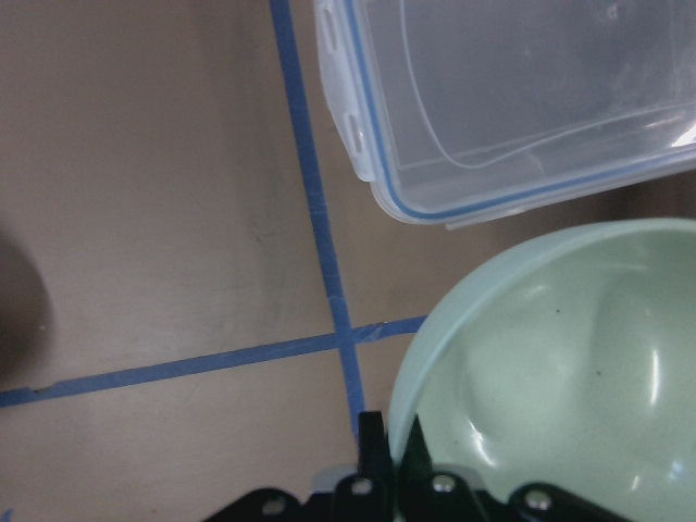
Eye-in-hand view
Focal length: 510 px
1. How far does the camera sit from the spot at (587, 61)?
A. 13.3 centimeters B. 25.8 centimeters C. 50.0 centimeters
B
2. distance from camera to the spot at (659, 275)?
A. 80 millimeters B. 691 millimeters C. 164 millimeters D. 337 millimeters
C
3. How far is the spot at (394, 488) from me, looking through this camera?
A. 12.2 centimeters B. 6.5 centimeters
A
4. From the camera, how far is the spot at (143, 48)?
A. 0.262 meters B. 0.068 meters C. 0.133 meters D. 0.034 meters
A
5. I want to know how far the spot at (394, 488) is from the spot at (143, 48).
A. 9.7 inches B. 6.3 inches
A
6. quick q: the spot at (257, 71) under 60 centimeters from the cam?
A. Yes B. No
A
